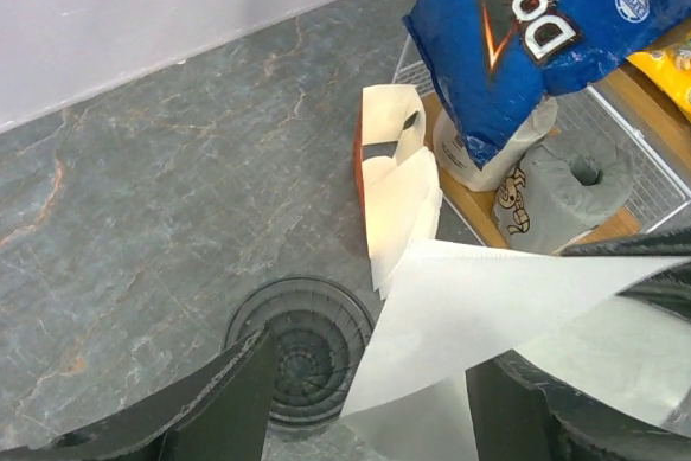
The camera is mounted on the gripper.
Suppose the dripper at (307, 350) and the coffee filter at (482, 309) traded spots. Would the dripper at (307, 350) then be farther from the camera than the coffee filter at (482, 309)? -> No.
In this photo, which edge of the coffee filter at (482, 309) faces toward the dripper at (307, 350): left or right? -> Left.
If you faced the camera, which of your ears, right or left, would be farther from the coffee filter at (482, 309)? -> Right.
